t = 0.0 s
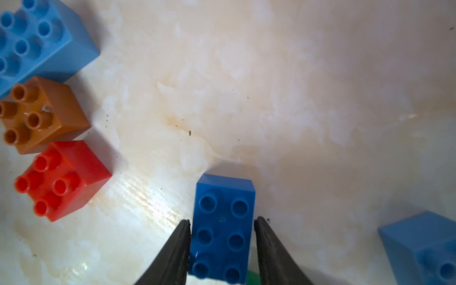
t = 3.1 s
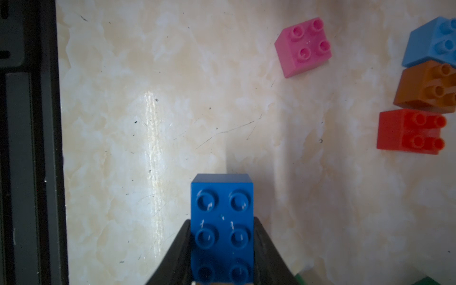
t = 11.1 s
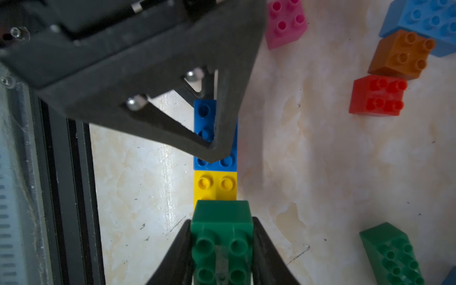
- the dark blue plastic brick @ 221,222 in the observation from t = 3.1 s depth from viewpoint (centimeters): 8.0
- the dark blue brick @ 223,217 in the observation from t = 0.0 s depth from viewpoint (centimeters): 8.6
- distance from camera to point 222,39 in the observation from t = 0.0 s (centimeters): 10.6
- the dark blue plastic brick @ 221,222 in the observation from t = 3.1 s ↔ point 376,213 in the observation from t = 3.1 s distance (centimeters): 15.6
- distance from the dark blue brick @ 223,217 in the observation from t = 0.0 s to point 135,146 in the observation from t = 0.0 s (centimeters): 7.3
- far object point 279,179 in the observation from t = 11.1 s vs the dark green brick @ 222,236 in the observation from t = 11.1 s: point 279,179 in the observation from t = 11.1 s
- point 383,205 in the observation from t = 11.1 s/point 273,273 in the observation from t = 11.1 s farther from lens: point 383,205 in the observation from t = 11.1 s
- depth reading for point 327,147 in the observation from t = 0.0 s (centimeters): 10.2
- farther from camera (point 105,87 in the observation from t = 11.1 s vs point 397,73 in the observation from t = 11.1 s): point 397,73 in the observation from t = 11.1 s
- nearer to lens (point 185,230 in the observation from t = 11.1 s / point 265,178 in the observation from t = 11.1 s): point 185,230 in the observation from t = 11.1 s
